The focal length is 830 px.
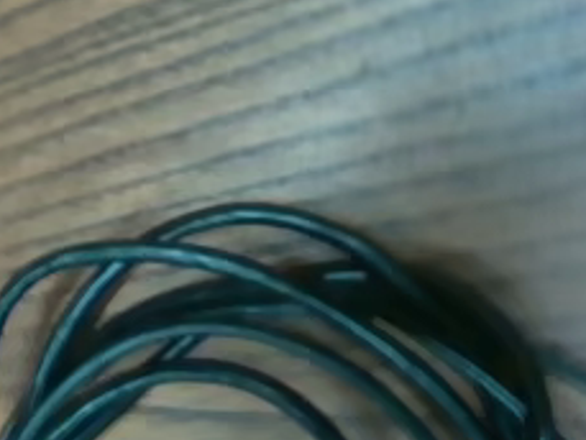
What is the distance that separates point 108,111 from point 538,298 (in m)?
0.103

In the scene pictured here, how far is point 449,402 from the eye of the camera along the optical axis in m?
0.173

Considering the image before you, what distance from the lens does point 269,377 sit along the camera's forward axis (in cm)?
18.5

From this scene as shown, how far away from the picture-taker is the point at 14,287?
0.189 metres

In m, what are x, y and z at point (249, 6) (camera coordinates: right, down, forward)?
(-0.010, -0.048, 0.189)

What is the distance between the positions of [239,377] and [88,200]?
0.056m

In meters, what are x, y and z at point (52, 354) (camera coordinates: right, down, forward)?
(-0.056, 0.032, 0.189)

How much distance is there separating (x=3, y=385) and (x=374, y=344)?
3.72 inches

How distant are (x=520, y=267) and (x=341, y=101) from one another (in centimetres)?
5.1

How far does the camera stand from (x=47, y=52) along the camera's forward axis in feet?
0.647

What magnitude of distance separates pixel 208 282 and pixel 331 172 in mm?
37

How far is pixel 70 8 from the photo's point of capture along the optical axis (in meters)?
0.196

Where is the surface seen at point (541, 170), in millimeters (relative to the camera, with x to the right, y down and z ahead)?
(49, -10, 180)

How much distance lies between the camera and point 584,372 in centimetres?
17.8

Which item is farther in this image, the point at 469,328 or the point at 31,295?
the point at 31,295

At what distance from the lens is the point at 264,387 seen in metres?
0.183

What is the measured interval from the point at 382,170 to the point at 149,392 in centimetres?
7.4

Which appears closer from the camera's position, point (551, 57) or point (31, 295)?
point (551, 57)

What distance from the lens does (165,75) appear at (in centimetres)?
19.2

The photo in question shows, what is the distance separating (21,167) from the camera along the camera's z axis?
0.653ft
